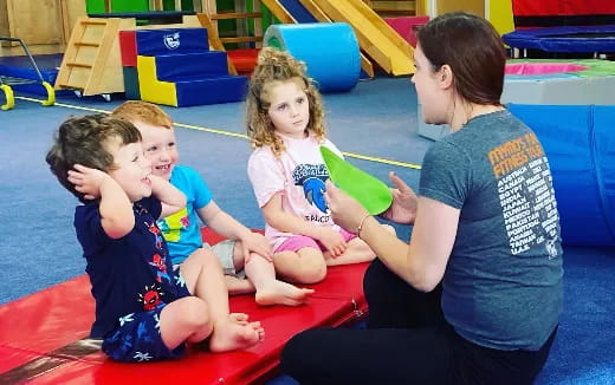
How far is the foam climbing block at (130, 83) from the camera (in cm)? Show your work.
Opposite edges: (130, 66), (132, 100)
Real size ≈ 32.1 cm
Size in the image = √((132 − 130)² + (100 − 66)²) = 34 px
Focal length ≈ 850 px
Distance = focal length × real size / size in the image = 850 × 32.1 / 34 = 802.5 cm
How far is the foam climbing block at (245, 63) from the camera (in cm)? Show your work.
Opposite edges: (226, 51), (258, 51)
Real size ≈ 35.5 cm
Size in the image = 258 − 226 = 32 px
Distance = focal length × real size / size in the image = 850 × 35.5 / 32 = 943.0 cm
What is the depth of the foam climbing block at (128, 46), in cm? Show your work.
Opposite edges: (127, 30), (129, 67)
Real size ≈ 33.9 cm
Size in the image = √((129 − 127)² + (67 − 30)²) = 37 px
Distance = focal length × real size / size in the image = 850 × 33.9 / 37 = 778.8 cm
